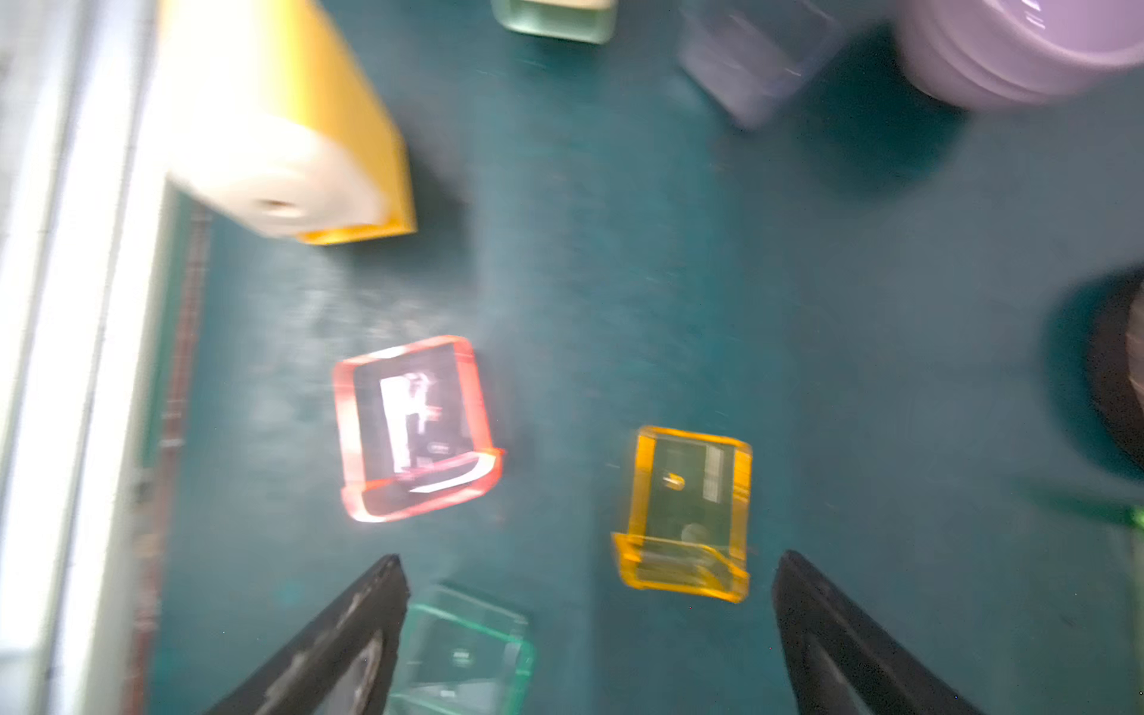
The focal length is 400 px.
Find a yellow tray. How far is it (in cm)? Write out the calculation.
Location: (686, 513)
Edges: (630, 505), (748, 522)
Span in the image = sqrt((748 - 630)^2 + (522 - 505)^2) = 119 px
Real span ≈ 5.9 cm
Distance from the camera = focal length * real span / span in the image = 400 * 5.9 / 119 = 19.8 cm
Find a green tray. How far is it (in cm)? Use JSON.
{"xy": [463, 649], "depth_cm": 18.1}
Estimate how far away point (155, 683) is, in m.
0.170
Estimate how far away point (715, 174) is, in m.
0.223
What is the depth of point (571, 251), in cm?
21.0
